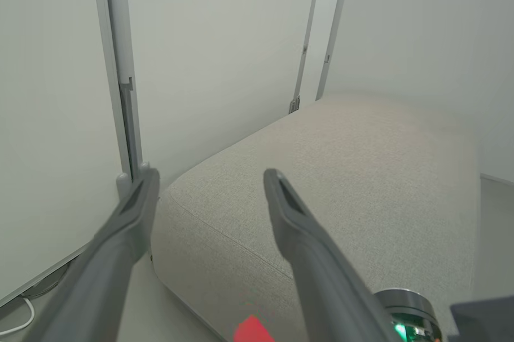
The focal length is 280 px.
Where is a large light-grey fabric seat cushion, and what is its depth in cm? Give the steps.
Position in the image: (374, 156)
Endpoints: (153, 263), (479, 194)
Size in pixels = sqrt((479 - 153)^2 + (263 - 194)^2) = 333 px
Actual size: about 71.0 cm
Depth = focal length * actual size / size in pixels = 280 * 71.0 / 333 = 59.7 cm
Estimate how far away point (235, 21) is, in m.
0.929
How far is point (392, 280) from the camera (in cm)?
36.6
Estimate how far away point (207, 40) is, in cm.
85.8
